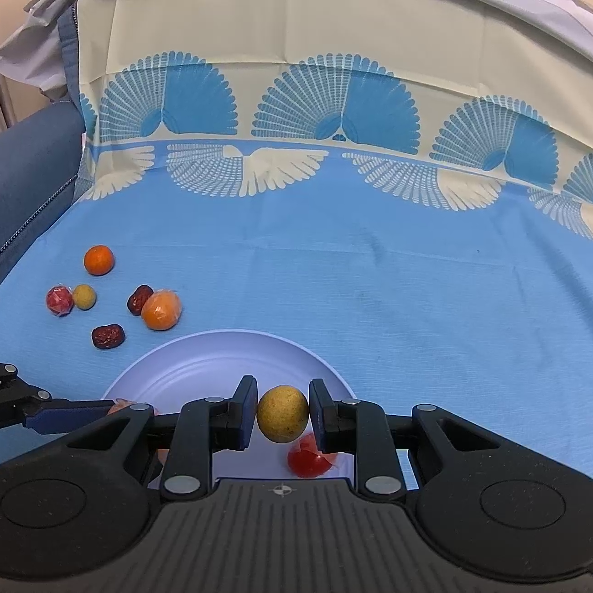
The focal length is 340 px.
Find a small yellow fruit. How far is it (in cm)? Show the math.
Position in the image: (282, 410)
Opposite edges: (282, 385), (282, 443)
Span in pixels = 443 - 385 = 58 px
Real span: about 2.3 cm
Depth = focal length * real span / span in pixels = 340 * 2.3 / 58 = 13.5 cm
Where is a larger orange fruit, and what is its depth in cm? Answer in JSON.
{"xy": [100, 258], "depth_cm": 34.8}
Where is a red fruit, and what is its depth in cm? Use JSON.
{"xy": [59, 299], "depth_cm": 30.5}
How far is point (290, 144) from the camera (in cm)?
51.9
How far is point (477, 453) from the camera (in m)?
0.061
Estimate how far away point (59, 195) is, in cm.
46.2
